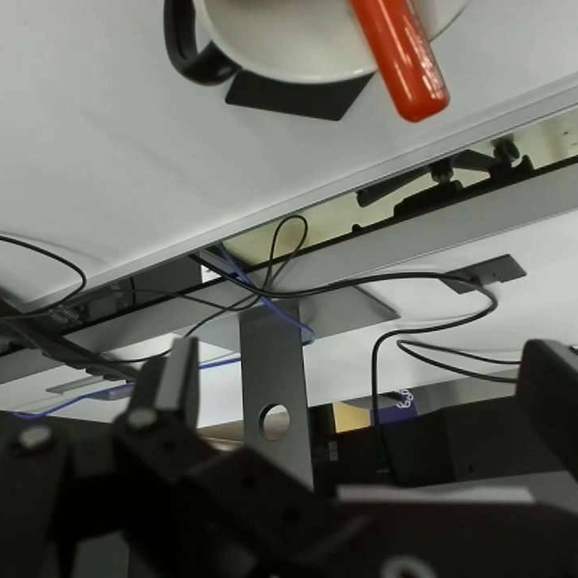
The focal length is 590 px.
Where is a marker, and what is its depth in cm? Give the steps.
Position in the image: (400, 61)
Edges: (376, 64), (428, 42)
Apparent span = √((428 - 376)² + (64 - 42)²) = 56 px
True span ≈ 1.8 cm
Depth = focal length × true span / apparent span = 590 × 1.8 / 56 = 19.0 cm
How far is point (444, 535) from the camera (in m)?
0.089
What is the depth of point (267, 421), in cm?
67.3
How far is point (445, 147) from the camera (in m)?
0.403
